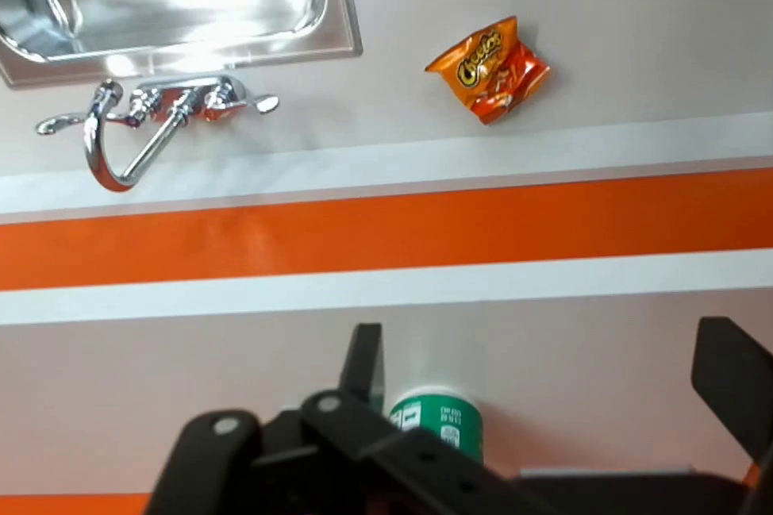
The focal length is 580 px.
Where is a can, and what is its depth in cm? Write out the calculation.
Pixel: (450, 414)
Edges: (401, 400), (483, 435)
Size in pixels = √((483 − 401)² + (435 − 400)²) = 89 px
Real size ≈ 5.1 cm
Distance = focal length × real size / size in pixels = 580 × 5.1 / 89 = 33.2 cm
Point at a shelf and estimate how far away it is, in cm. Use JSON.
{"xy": [154, 379], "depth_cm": 34.2}
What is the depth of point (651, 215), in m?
0.65
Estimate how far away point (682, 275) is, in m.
0.28
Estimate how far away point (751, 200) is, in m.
0.66
